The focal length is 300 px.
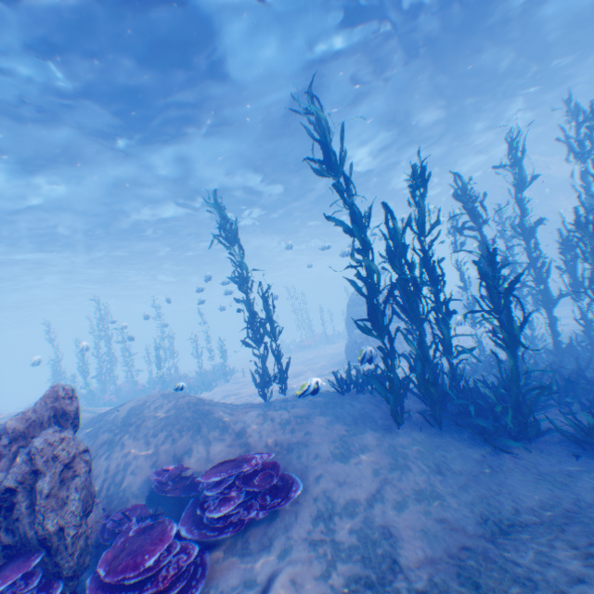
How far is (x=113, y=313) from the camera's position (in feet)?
207

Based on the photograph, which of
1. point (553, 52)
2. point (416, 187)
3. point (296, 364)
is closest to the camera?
point (416, 187)

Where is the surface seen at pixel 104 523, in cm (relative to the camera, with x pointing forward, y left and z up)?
(512, 332, -392)

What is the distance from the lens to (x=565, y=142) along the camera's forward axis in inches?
367

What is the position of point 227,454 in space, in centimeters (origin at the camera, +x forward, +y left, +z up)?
(629, 146, -333)

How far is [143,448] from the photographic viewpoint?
254 inches

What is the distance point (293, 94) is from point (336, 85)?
1.87 m

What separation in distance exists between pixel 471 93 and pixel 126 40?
15560 millimetres

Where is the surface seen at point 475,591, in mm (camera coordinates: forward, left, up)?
(2949, -1774, -2926)

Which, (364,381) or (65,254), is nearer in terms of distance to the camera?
(364,381)

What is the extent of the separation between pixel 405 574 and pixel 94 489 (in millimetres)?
4554

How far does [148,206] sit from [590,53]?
2519 cm

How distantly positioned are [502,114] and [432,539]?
22.4 meters

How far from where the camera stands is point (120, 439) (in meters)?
6.80

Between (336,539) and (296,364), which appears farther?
(296,364)

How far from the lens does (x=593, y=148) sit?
782 cm

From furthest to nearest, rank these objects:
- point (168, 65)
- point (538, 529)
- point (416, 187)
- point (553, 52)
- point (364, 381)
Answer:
1. point (553, 52)
2. point (168, 65)
3. point (364, 381)
4. point (416, 187)
5. point (538, 529)

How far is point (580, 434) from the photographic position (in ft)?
17.2

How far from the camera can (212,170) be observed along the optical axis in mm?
17188

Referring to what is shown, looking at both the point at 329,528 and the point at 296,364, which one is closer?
the point at 329,528

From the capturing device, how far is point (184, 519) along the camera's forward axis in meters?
4.88

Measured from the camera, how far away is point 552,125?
20.5 m

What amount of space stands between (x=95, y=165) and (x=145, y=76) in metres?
6.34
